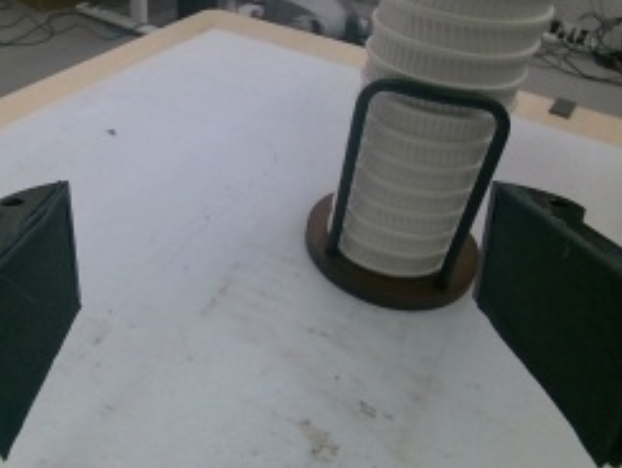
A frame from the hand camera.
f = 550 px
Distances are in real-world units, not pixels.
Say how far pixel (547, 446) is from pixel (229, 197).
=> Approximately 23.3 cm.
Say how far pixel (275, 202) is from pixel (189, 209).
=> Approximately 6.1 cm.
Say how far pixel (191, 169) is from pixel (227, 400).
=> Approximately 19.8 cm.
Depth check: is pixel (229, 197) in front of pixel (547, 446) from the camera's point of view?
=> No.
Estimate the distance between the camera and pixel (189, 209).
=> Approximately 36.8 cm.
I need to know: is pixel (191, 169) nearer the camera than pixel (227, 400) is?
=> No.
